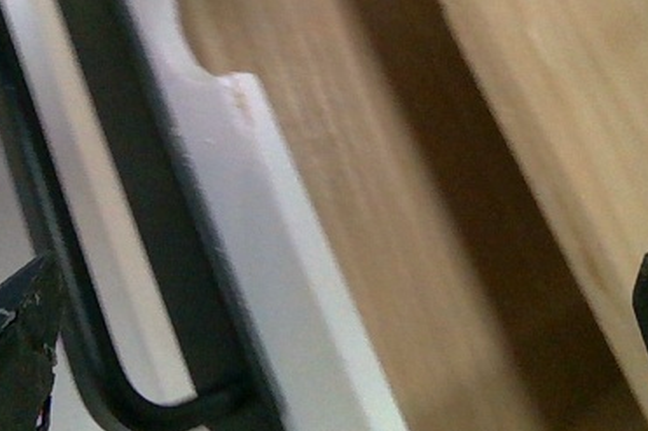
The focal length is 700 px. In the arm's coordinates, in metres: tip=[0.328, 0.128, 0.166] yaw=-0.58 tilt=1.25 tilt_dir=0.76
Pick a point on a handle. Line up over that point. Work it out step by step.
Handle: at (234, 405)
Spot straight below the gripper: (136, 381)
Error right in the picture ≈ 0.024 m
Error up in the picture ≈ -0.001 m
Picture right, in the arm's axes = (cos(yaw), sin(yaw)) = (cos(-0.58), sin(-0.58)) = (0.836, -0.548)
Picture up, in the arm's axes = (-sin(yaw), cos(yaw)) = (0.548, 0.836)
Move = error right · picture right + error up · picture up = 0.024 · (0.836, -0.548) + (-0.001) · (0.548, 0.836) = (0.020, -0.014) m
New position = tip + move = (0.328, 0.128) + (0.020, -0.014) = (0.348, 0.114) m
Length of the move = √(0.020² + (-0.014)²) = 0.024 m
Lined up to begin with (within 0.02 m)? 0.024 ≥ 0.02, so no
